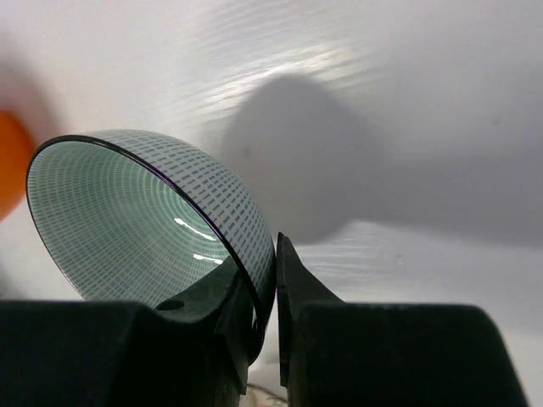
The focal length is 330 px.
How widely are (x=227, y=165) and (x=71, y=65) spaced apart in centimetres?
12.1

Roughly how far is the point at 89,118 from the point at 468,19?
0.213m

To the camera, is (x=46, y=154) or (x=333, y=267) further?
(x=333, y=267)

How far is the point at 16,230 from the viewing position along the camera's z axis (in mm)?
362

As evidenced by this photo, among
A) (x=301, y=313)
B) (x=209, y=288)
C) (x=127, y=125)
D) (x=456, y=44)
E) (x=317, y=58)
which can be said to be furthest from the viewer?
(x=127, y=125)

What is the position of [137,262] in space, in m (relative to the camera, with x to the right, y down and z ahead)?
(-0.070, 0.030, 0.164)

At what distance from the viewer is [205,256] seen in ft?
0.569

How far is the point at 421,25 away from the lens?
109mm

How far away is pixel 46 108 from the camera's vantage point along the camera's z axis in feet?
0.766

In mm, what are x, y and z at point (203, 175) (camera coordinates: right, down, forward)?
(-23, -8, 104)

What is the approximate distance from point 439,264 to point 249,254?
0.089 metres

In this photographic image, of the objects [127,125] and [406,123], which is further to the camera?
[127,125]

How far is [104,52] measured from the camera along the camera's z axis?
0.183m

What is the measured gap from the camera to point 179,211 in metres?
0.171

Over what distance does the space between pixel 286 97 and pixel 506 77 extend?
7.9 centimetres

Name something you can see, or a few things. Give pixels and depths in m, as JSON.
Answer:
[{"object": "pale green bowl", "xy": [127, 220], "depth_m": 0.163}]

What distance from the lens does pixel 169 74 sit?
0.168m

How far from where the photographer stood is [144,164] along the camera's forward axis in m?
0.093
